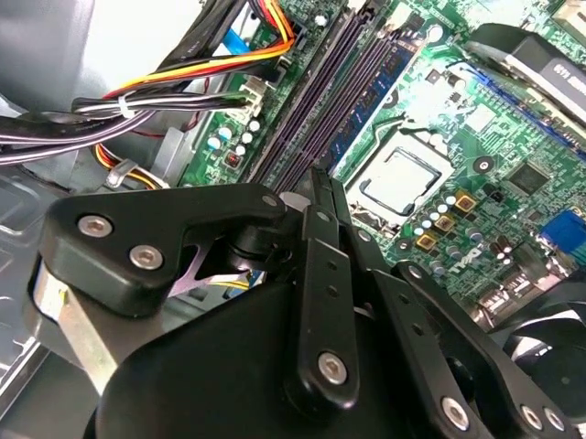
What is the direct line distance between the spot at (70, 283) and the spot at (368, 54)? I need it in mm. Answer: 174 mm
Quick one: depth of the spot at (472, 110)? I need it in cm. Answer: 20 cm
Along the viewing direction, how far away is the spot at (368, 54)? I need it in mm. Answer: 189 mm
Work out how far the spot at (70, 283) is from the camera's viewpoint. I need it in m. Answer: 0.07 m
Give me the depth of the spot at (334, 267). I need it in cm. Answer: 10 cm
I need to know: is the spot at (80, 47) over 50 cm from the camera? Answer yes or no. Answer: no
